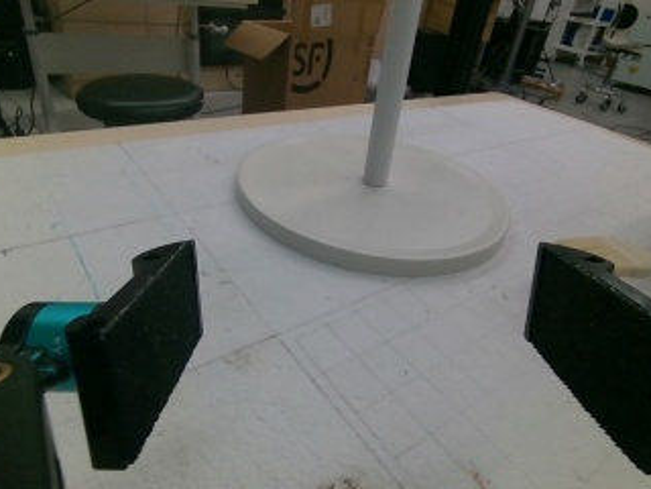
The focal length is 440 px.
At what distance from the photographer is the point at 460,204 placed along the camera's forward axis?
334 millimetres

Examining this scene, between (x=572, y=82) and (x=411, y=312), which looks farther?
(x=572, y=82)

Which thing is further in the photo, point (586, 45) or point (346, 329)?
point (586, 45)

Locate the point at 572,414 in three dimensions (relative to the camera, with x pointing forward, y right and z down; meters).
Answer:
(0.197, 0.111, 0.076)

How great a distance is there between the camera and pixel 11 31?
6.910 feet

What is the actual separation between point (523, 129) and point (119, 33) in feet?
6.166

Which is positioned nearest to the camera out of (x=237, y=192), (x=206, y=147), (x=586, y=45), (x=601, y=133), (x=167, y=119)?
(x=237, y=192)

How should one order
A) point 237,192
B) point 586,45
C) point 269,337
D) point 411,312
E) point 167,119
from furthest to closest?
1. point 586,45
2. point 167,119
3. point 237,192
4. point 411,312
5. point 269,337

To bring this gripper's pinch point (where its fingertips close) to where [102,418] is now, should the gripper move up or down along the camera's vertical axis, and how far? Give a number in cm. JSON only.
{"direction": "down", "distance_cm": 1.9}

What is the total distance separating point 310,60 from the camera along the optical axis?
5.791 feet

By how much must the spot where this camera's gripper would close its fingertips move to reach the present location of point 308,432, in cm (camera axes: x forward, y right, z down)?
(5.9, -1.5, 6.6)

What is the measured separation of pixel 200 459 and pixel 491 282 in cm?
19.5

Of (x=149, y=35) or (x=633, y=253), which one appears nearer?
(x=633, y=253)

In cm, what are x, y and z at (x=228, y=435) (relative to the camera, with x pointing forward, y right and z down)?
(16.7, -3.7, 7.2)

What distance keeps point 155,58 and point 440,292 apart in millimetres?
1925

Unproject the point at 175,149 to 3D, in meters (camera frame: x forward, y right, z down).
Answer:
(0.375, -0.127, -0.081)

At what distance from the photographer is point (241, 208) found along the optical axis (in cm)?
30.8

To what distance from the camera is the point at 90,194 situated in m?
0.297

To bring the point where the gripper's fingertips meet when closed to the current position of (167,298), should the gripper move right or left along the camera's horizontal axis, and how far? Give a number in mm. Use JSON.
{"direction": "left", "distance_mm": 39}

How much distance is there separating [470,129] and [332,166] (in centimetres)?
25.2

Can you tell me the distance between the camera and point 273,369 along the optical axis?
0.196m

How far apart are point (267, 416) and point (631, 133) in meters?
3.882

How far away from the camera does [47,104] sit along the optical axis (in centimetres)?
166.2

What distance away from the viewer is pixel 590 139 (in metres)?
0.570

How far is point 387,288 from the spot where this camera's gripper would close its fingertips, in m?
0.146

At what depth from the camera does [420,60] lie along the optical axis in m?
3.173

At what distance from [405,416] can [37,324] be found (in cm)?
14.9
